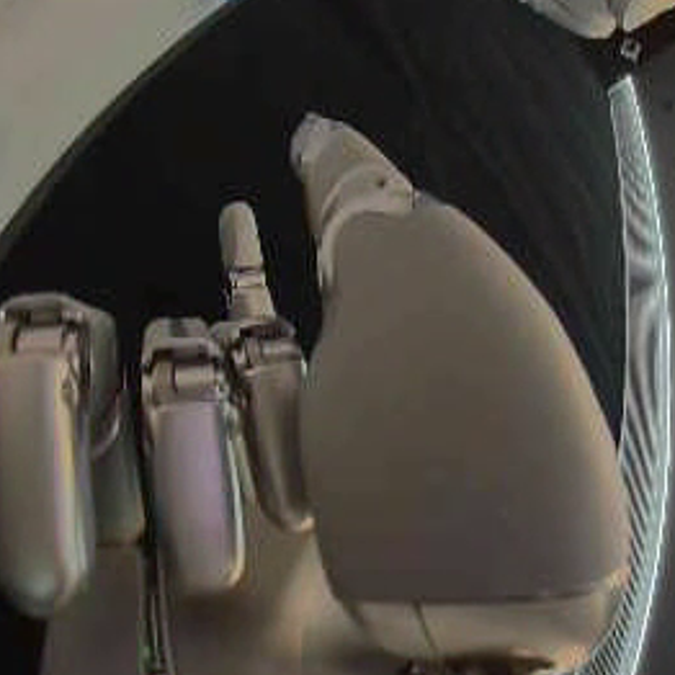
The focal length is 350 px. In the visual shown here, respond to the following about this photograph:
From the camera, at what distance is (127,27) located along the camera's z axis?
15.8cm

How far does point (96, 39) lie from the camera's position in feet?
0.465

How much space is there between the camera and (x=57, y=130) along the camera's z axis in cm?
15.9

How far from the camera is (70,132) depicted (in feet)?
0.568

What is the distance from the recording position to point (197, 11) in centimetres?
21.3

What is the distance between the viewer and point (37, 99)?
126mm

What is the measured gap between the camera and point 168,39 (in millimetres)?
207
